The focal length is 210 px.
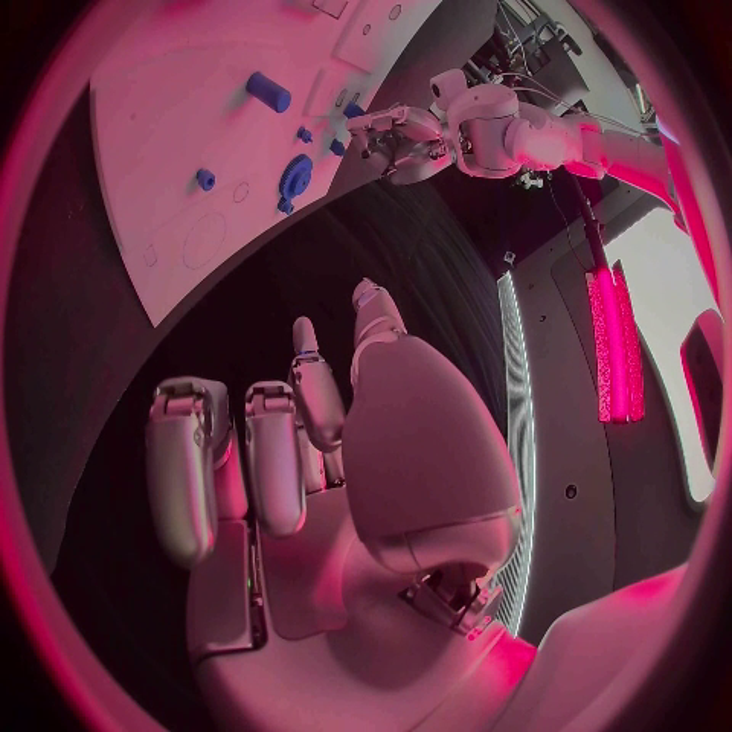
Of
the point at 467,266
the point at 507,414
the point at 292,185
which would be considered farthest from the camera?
the point at 467,266

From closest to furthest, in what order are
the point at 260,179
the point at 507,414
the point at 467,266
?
the point at 260,179
the point at 507,414
the point at 467,266

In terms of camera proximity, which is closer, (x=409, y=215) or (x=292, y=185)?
(x=292, y=185)

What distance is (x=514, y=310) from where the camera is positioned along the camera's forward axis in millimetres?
1771

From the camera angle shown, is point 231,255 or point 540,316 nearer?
point 231,255

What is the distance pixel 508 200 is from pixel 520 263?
0.640m

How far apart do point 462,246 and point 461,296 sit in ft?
2.537

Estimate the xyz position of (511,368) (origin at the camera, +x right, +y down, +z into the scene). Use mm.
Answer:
(1339, 19, 1532)

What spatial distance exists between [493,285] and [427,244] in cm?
134.9

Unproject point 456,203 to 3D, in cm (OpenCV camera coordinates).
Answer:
(112.9, -151.3, 196.8)

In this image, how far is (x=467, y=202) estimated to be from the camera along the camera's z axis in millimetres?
1906

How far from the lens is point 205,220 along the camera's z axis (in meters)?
0.166

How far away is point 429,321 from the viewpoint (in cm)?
101.4

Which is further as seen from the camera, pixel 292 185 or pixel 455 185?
pixel 455 185

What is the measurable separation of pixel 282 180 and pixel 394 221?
3.450 feet

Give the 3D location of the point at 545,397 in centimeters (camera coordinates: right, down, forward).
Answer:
(135.8, 18.6, 114.3)

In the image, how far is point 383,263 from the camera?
0.918 meters

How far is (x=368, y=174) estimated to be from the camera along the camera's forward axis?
543 mm

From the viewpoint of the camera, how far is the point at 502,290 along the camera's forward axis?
2.071 metres

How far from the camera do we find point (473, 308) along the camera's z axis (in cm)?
144.5

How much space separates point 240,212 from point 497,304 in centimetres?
246.9

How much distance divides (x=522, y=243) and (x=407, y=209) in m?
1.708

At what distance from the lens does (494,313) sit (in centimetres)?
179.0
